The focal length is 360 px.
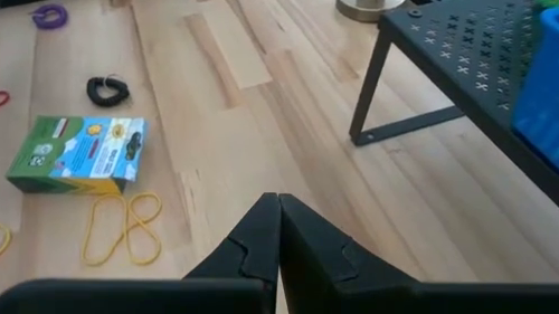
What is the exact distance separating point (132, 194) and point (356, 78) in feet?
0.902

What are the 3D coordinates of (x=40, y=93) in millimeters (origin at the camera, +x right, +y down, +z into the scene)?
(-279, -74, 397)

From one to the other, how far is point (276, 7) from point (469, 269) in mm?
407

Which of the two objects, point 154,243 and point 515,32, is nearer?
point 515,32

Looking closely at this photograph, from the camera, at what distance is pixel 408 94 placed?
1.346 feet

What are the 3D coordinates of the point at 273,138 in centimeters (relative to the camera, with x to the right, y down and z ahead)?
(-0.7, -1.9, 36.5)

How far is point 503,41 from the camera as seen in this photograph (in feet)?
0.794

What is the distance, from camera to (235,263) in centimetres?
6.4

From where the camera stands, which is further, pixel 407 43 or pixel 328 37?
pixel 328 37

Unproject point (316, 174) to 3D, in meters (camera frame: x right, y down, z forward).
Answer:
(0.034, 0.016, 0.340)

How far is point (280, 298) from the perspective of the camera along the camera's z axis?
10.64 inches

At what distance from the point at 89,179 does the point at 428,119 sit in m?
0.333

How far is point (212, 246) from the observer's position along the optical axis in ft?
0.961

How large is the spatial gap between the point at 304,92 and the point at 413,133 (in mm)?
121

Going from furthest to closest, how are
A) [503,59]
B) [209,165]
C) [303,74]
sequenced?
[303,74] → [209,165] → [503,59]

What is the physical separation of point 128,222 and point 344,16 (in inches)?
15.47

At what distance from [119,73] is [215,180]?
0.672 ft

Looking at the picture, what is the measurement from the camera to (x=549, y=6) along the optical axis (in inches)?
10.36

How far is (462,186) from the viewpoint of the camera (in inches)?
13.31

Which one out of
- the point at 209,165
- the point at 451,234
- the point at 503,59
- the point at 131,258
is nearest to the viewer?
the point at 503,59

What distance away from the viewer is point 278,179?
33.5 cm

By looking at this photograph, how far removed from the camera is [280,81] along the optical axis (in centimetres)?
41.9
